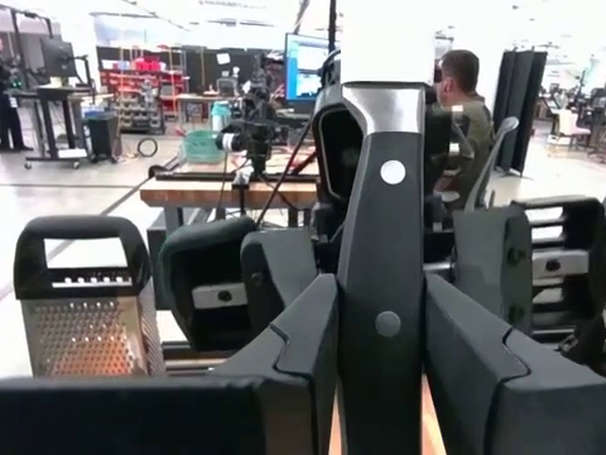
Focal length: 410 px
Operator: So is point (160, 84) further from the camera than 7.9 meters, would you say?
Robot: no
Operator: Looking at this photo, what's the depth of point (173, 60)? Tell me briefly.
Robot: 4.9 meters from the camera.
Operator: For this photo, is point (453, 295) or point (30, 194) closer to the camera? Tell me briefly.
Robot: Point (453, 295), by the look of it.
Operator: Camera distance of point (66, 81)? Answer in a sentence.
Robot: Point (66, 81) sits about 4.9 meters away.
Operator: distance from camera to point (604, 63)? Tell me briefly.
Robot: Roughly 4.5 meters from the viewpoint.
